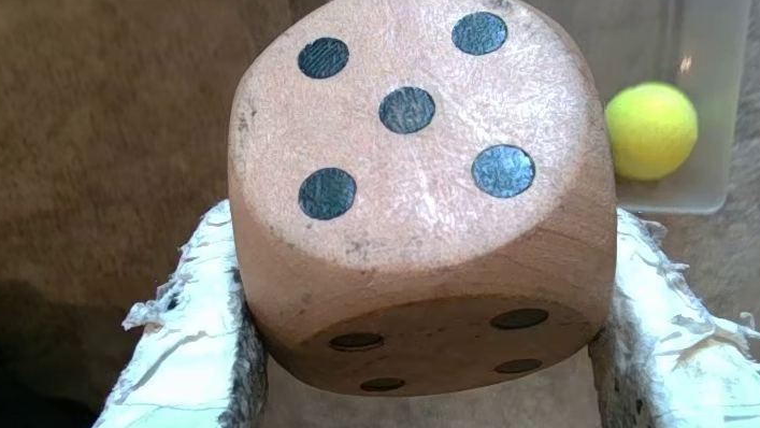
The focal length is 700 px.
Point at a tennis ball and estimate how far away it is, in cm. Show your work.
Pixel: (651, 117)
Opposite edges: (645, 83), (661, 177)
Size in pixels = √((661 - 645)² + (177 - 83)²) = 95 px
Real size ≈ 6.6 cm
Distance from the camera = focal length · real size / size in pixels = 700 · 6.6 / 95 = 48.6 cm
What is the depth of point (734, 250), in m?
0.544
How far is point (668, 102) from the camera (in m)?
0.465
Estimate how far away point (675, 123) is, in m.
0.463
